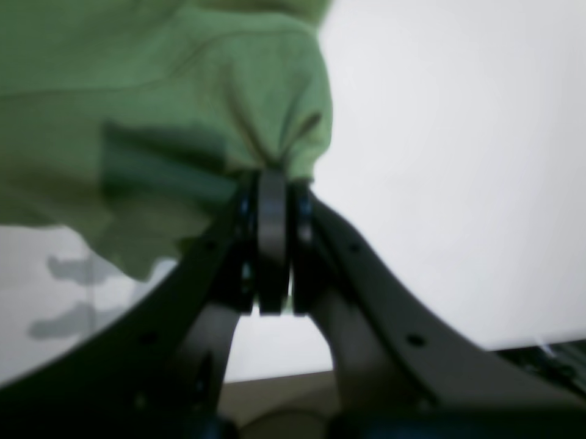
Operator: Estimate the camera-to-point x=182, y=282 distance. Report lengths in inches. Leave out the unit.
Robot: 2.8
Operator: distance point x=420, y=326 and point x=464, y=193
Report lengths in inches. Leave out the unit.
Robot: 11.4
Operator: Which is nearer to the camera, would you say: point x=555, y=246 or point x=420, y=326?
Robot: point x=420, y=326
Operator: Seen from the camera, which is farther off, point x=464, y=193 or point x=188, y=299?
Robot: point x=464, y=193
